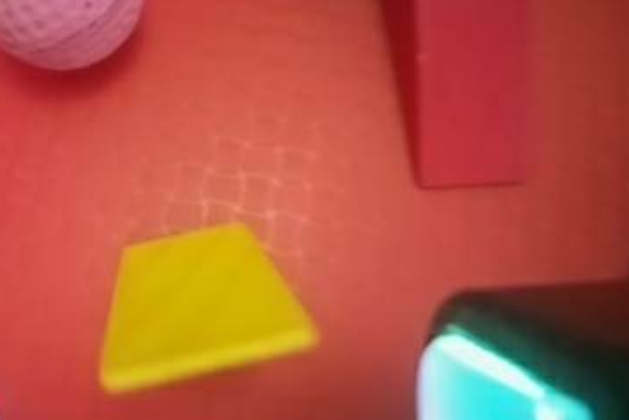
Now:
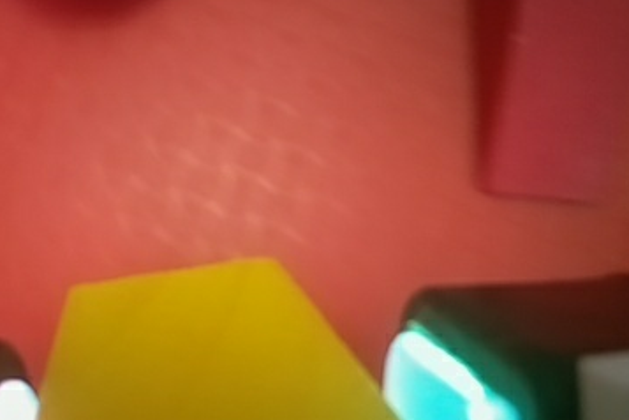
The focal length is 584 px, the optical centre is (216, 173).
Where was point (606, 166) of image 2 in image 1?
[523, 149]
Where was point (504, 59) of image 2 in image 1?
[415, 74]
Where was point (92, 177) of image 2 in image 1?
[93, 223]
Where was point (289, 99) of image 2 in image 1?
[246, 135]
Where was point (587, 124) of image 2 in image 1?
[497, 116]
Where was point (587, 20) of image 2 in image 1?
[479, 31]
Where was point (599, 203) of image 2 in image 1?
[527, 181]
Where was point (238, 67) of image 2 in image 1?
[200, 116]
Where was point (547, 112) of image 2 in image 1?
[460, 112]
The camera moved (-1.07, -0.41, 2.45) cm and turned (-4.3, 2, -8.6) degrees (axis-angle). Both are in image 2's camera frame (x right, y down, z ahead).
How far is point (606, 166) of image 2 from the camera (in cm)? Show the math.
Same point in image 1: (523, 149)
Lens distortion: too large to triangulate
Depth ≈ 11.8 cm
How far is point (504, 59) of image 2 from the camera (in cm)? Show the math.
Same point in image 1: (415, 74)
Lens distortion: too large to triangulate
Depth ≈ 11.5 cm
